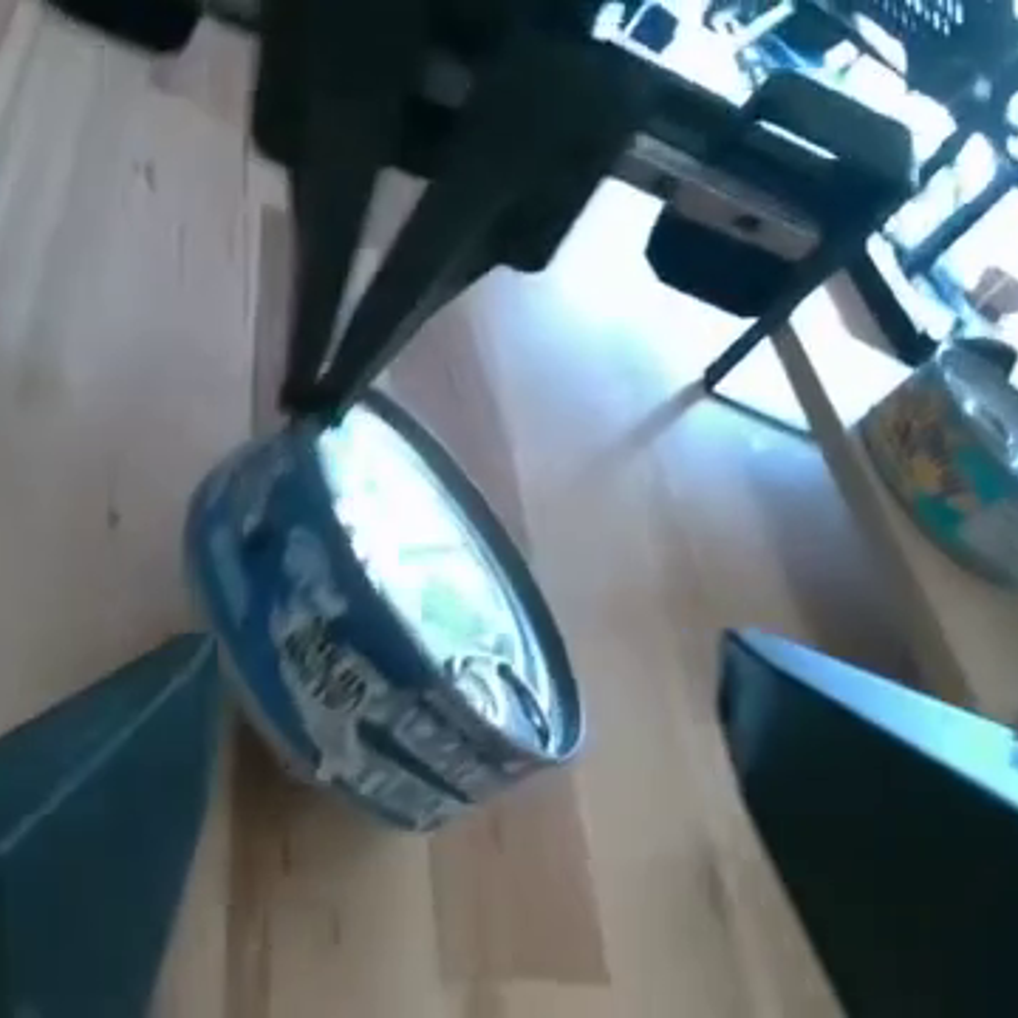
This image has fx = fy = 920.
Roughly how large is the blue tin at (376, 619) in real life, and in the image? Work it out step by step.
Physical size ≈ 7.1 cm
Opposite edges: (283, 432), (470, 806)
Size in the image = √((470 − 283)² + (806 − 432)²) = 418 px
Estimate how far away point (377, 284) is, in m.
0.162
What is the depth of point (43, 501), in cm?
19.5
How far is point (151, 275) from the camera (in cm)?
25.5
